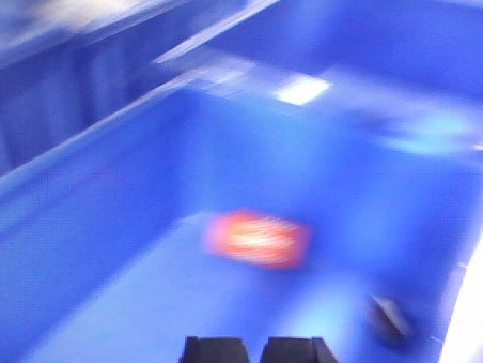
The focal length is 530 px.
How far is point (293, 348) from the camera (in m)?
0.104
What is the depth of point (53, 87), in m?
0.575
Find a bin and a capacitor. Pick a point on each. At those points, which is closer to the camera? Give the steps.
Bin: pixel (51, 261), depth ≈ 43.3 cm
Capacitor: pixel (256, 239), depth ≈ 54.3 cm
Comparison: 43.3 < 54.3
Closer: bin
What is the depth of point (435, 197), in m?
0.470
